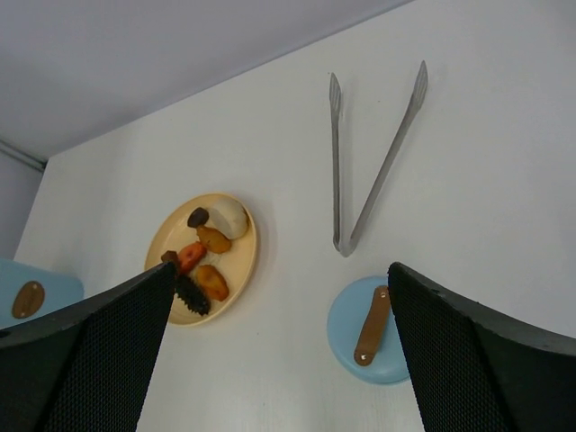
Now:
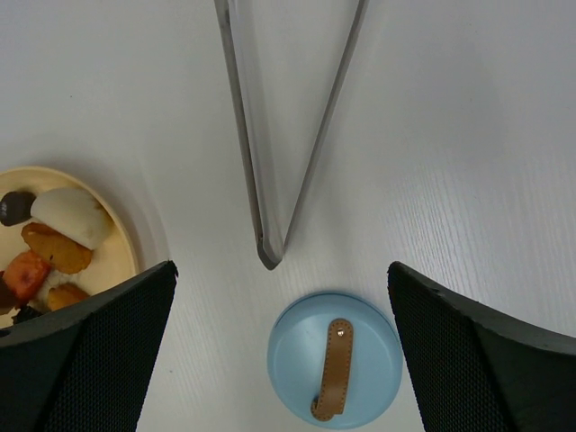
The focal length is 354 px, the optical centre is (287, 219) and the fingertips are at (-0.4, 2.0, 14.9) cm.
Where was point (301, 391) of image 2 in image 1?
[347, 340]
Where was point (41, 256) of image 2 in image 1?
[203, 242]
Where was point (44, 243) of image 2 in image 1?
[207, 234]
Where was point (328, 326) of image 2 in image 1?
[375, 289]
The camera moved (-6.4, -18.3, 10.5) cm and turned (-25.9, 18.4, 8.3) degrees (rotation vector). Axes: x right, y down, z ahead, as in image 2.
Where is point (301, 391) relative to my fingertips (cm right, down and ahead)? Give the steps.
In image 1: (347, 340)
Lens distortion: small
With the camera's turn undone = (347, 340) rotated by (25.9, -18.4, -8.3) degrees = (235, 173)
Disparity in y = 173 − 391 = -218 px
Pixels from centre = 173 − 219 = -46 px
Depth = (focal length × move down − pixels from centre × move ahead) ÷ disparity = (354 × (-18.3) − (-46) × 10.5) ÷ (-218) = (-6478.2 − (-483)) ÷ (-218) = -5995.2 ÷ (-218) = 27.5 cm
Right of the camera ≈ 1.0 cm
Down from the camera ≈ 13.5 cm
Offset = (right, down, depth) − fingertips = (1.0, 13.5, 27.5) − (-0.4, 2.0, 14.9) = (1.4, 11.5, 12.6) cm
Is that point where the fingertips would close? no
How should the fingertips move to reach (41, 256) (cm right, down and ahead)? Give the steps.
In image 1: (203, 242)
Lens distortion: small
With the camera's turn undone = (203, 242) rotated by (25.9, -18.4, -8.3) degrees = (46, 90)
Disparity in y = 90 − 256 = -166 px
Pixels from centre = 90 − 219 = -129 px
Depth = (focal length × move down − pixels from centre × move ahead) ÷ disparity = (354 × (-18.3) − (-129) × 10.5) ÷ (-166) = (-6478.2 − (-1354.5)) ÷ (-166) = -5123.7 ÷ (-166) = 30.9 cm
Right of the camera ≈ -21.8 cm
Down from the camera ≈ 3.4 cm
Offset = (right, down, depth) − fingertips = (-21.8, 3.4, 30.9) − (-0.4, 2.0, 14.9) = (-21.4, 1.4, 16.0) cm
Is that point where the fingertips would close? no
